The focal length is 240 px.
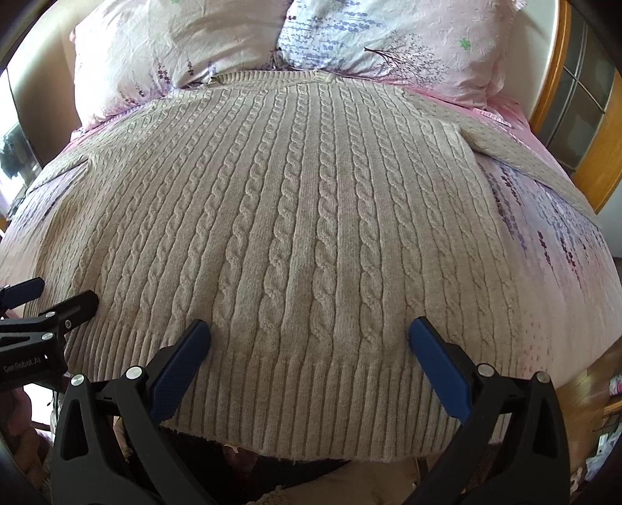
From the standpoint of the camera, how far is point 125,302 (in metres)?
0.114

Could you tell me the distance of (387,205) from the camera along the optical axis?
0.516 feet

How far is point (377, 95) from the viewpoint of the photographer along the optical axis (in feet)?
0.905

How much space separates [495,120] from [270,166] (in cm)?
46.8

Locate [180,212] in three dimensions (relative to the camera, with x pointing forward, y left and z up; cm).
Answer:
(15.3, 9.3, 2.9)

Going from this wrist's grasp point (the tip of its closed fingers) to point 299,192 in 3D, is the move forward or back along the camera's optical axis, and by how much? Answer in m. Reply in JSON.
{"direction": "forward", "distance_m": 0.035}

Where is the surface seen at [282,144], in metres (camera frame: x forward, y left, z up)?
(0.199, 0.026, 0.097)

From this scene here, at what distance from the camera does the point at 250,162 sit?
0.184m

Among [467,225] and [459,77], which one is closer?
[467,225]

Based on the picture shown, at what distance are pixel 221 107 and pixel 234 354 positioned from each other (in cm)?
30.4

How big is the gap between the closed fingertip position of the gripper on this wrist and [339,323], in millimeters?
20

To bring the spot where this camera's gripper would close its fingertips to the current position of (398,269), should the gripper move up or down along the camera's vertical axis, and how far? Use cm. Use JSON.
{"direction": "up", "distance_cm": 2.7}

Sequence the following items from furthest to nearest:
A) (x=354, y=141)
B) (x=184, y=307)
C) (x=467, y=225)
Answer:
(x=354, y=141) > (x=467, y=225) > (x=184, y=307)

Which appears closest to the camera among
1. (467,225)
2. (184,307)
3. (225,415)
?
(225,415)

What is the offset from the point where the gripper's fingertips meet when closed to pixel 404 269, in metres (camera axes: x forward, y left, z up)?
(0.003, -0.054, 0.027)

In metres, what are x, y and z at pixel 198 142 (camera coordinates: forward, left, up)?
(0.208, 0.115, 0.112)

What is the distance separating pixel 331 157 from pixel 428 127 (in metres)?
0.132

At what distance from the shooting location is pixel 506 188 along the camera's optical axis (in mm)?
188

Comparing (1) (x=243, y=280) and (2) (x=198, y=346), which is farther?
(1) (x=243, y=280)

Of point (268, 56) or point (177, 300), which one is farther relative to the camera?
point (268, 56)

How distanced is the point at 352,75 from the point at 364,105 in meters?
0.146

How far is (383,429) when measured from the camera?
84 millimetres

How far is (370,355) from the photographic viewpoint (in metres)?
0.104

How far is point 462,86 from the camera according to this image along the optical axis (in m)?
0.278

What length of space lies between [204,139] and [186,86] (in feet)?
0.867

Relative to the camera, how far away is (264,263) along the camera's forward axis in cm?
13.3
